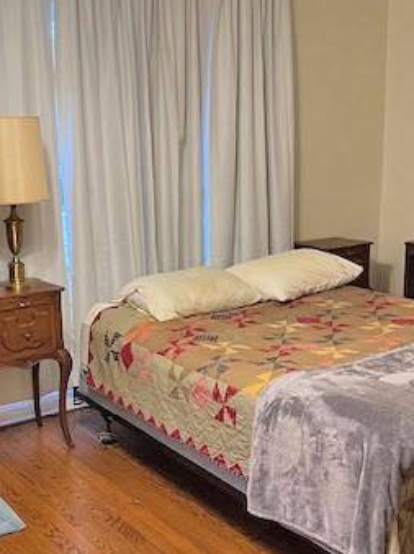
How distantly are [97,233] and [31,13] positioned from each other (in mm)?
1077

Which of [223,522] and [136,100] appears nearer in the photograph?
[223,522]

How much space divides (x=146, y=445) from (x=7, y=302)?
36.2 inches

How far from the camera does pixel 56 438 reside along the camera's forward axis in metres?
3.63

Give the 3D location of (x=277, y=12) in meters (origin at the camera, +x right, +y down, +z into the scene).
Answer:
(0.40, -1.49, 4.47)

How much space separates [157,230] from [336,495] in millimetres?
2204

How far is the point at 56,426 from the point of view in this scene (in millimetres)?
3777

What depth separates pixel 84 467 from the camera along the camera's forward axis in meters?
3.32

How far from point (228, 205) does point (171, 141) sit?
52 cm

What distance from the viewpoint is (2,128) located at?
3287 mm

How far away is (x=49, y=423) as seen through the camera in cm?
382

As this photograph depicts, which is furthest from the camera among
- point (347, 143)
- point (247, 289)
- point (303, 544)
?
point (347, 143)

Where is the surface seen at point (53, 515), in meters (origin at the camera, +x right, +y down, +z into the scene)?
(-0.58, 0.90, 2.89)

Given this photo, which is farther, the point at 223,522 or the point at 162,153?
the point at 162,153

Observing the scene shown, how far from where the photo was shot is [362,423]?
87.3 inches

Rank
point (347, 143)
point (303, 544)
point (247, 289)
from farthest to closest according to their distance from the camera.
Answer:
point (347, 143) → point (247, 289) → point (303, 544)

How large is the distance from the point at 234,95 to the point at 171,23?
54cm

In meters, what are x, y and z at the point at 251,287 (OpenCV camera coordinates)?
(0.21, 0.05, 3.82)

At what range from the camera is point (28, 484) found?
3.15 metres

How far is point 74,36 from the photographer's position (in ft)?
12.3

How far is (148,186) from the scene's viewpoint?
13.4 ft

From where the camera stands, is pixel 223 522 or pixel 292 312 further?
pixel 292 312

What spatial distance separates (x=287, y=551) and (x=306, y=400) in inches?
24.2
